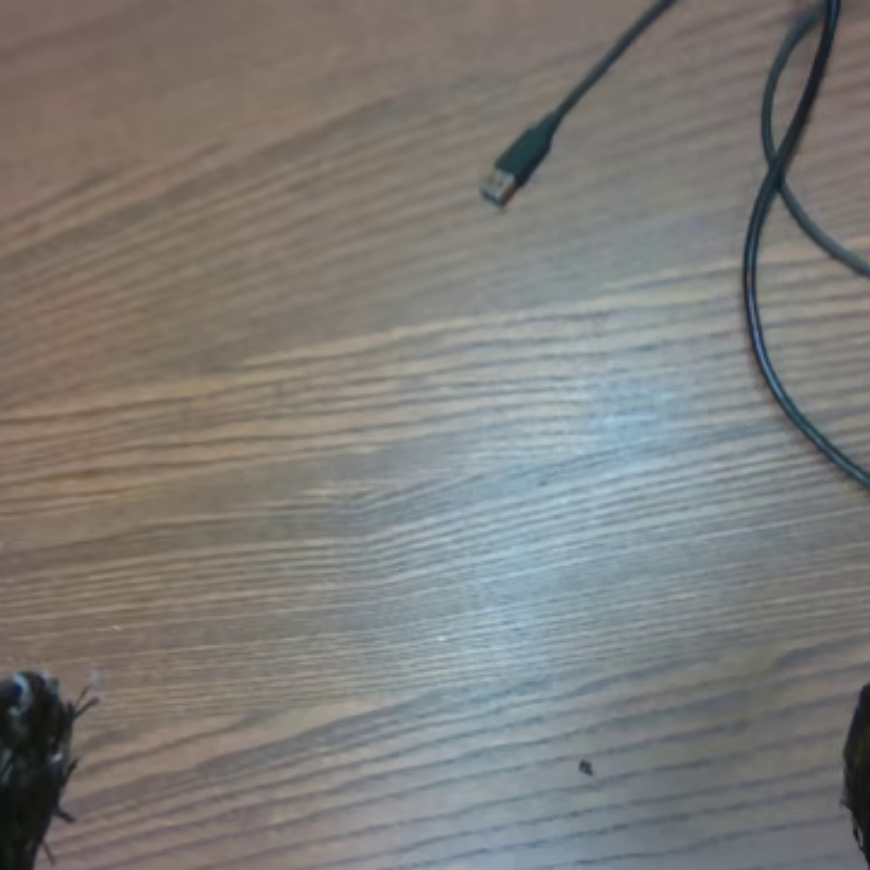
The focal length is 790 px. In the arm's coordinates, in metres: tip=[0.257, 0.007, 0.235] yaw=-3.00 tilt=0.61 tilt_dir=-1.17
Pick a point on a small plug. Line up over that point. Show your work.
Small plug: at (511, 172)
Spot straight below the gripper: (573, 602)
Gap right in the image ≈ -0.025 m
Gap up in the image ≈ 0.194 m
Image right, in the arm's axes = (cos(yaw), sin(yaw)) = (cos(-3.00), sin(-3.00)) = (-0.990, -0.141)
Image up, in the arm's axes = (-sin(yaw), cos(yaw)) = (0.141, -0.990)
Move = gap right × image right + gap up × image up = -0.025 × (-0.990, -0.141) + 0.194 × (0.141, -0.990) = (0.052, -0.189) m
Goal = tip + move = (0.257, 0.007) + (0.052, -0.189) = (0.309, -0.182) m
Length of the move = √(0.052² + (-0.189)²) = 0.196 m
Lined up already (within 0.02 m)? 0.196 ≥ 0.02, so no
